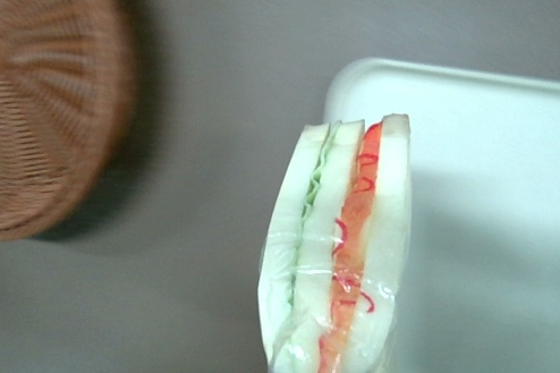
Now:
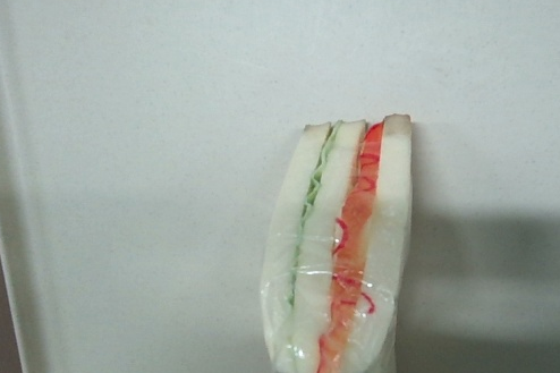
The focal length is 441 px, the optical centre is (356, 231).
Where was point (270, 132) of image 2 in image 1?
[526, 219]
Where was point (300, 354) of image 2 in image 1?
moved
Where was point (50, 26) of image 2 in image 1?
hidden
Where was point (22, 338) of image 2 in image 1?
hidden
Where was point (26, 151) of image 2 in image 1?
hidden
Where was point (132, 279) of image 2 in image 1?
hidden
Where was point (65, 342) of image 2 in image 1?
hidden
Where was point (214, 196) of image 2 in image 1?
[473, 252]
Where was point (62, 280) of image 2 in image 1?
hidden
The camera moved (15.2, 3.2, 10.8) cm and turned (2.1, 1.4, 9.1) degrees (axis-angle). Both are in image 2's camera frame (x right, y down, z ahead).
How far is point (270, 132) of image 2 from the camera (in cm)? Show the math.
Same point in image 1: (526, 219)
Lens distortion: small
Corrected for the turn = (526, 219) rotated by (-2.1, -1.4, -9.1) degrees = (511, 210)
Parallax in x = 511 - 270 = 241 px
Pixels from centre = 511 - 356 = 155 px
Depth = (focal length * move right - pixels from centre * move ahead) / parallax = (441 * 15.2 - 155 * 10.8) / 241 = (6703.2 - 1674) / 241 = 5029.2 / 241 = 20.9 cm
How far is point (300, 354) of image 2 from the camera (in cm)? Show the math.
Same point in image 1: it moved, so can't triangulate
Depth by eye: about 13.5 cm
